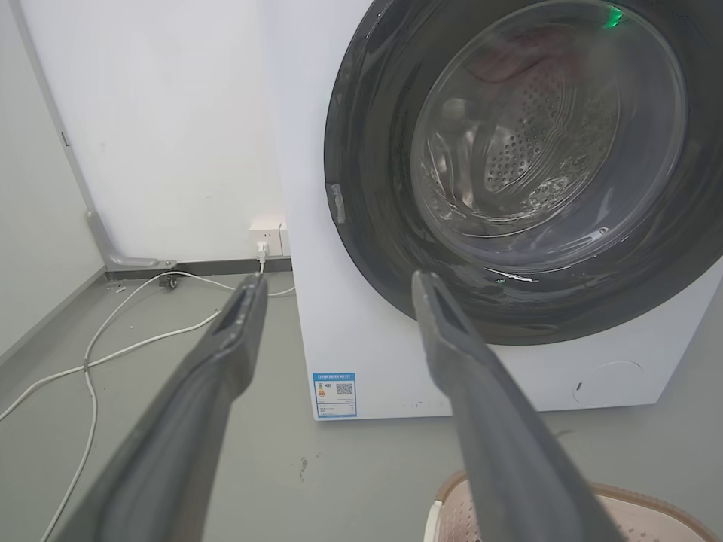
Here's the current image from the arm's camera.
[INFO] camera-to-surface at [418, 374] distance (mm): 615
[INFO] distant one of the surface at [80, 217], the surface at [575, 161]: surface at [80, 217]
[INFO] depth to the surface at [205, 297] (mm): 1129
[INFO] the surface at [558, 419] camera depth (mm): 691
